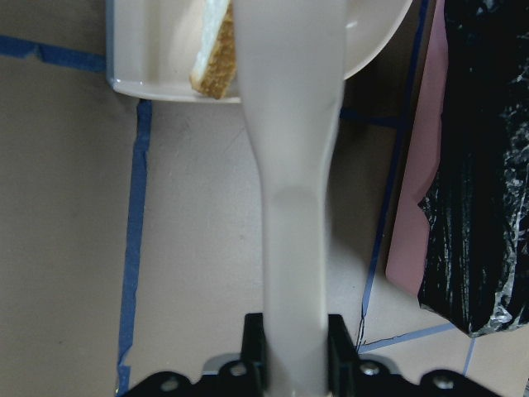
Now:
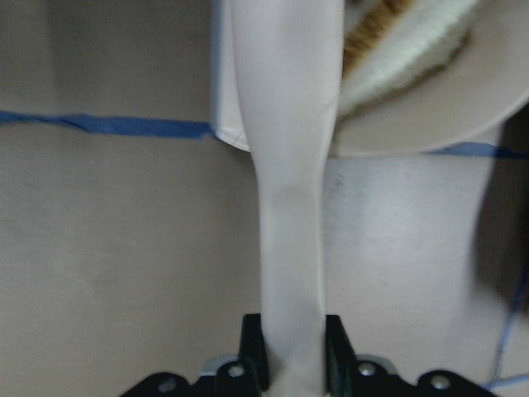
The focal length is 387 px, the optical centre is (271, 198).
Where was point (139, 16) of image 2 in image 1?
out of view
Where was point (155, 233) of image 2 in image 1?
out of view
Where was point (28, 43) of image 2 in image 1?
out of view
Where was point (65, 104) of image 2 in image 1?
out of view
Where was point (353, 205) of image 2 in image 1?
[203, 150]
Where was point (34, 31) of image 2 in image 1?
out of view
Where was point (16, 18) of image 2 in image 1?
out of view
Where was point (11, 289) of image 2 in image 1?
out of view
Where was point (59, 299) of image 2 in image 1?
out of view
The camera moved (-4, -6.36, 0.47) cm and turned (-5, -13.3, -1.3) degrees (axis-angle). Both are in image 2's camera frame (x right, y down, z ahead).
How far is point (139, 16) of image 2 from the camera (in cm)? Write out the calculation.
Match in image 1: out of view, so can't triangulate
Estimated depth ≈ 18.8 cm
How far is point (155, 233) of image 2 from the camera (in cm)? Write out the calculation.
Match in image 1: out of view, so can't triangulate
Estimated depth ≈ 23.2 cm
